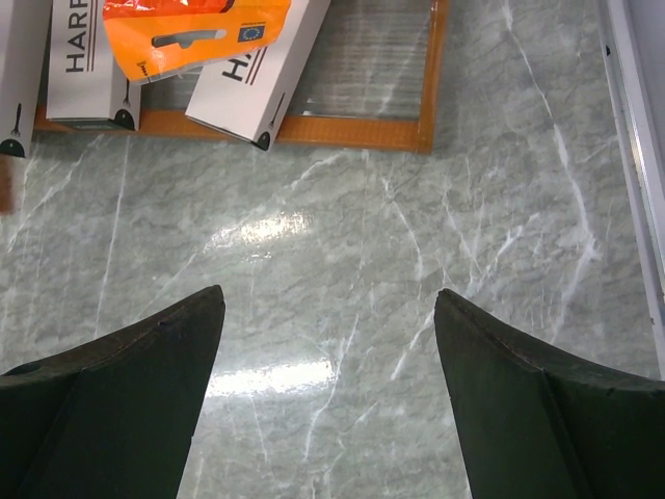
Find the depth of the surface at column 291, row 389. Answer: roughly 34.1 cm
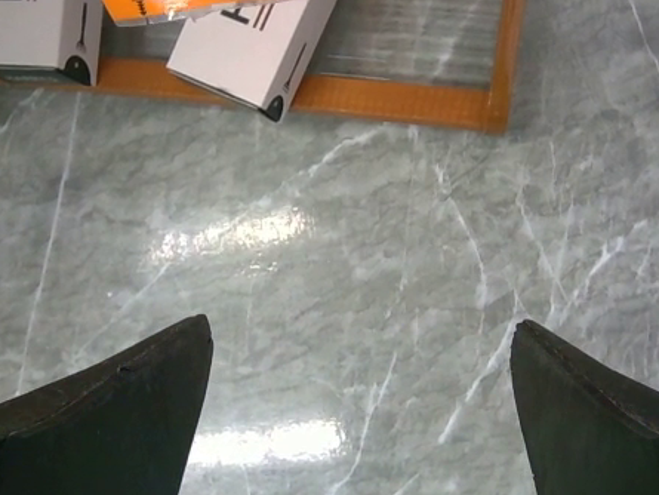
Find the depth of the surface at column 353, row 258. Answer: roughly 34.3 cm
